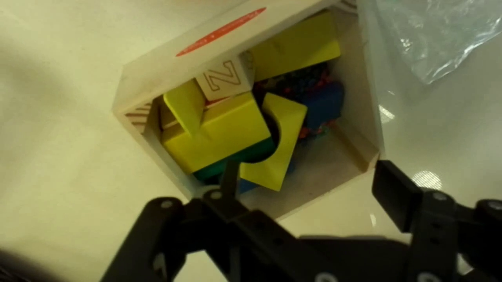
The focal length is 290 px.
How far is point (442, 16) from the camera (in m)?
0.22
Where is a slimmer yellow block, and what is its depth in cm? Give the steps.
Position in the image: (234, 128)
Edges: (170, 154), (260, 112)
Apparent span = sqrt((260 - 170)**2 + (154 - 112)**2) = 99 px
True span ~ 5.8 cm
Depth = focal length * true span / apparent span = 290 * 5.8 / 99 = 17.0 cm
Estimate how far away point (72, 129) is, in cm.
19.5
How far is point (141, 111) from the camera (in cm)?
14.1
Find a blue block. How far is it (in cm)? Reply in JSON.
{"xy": [323, 102], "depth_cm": 20.4}
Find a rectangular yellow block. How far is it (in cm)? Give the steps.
Position in the image: (304, 46)
Edges: (254, 57), (335, 32)
Apparent span = sqrt((335 - 254)**2 + (57 - 32)**2) = 85 px
True span ~ 5.1 cm
Depth = focal length * true span / apparent span = 290 * 5.1 / 85 = 17.4 cm
